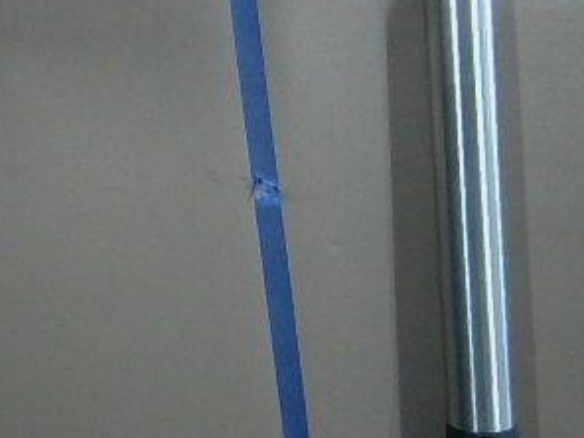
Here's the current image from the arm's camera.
the spot at pixel [385, 162] depth value (centimetres): 35.0
real distance the spot at pixel [399, 30] to the spot at pixel [24, 196] (centimetres): 15.2
depth at the spot at pixel [192, 249] (centimetres): 34.5
the spot at pixel [14, 324] camera range (centimetres): 34.0
dist the spot at pixel [259, 127] to the spot at pixel [14, 324] (centimetres): 11.9
the spot at pixel [24, 196] depth (centimetres): 33.4
sensor-to-spot at pixel [259, 127] distance (centimetres): 34.2
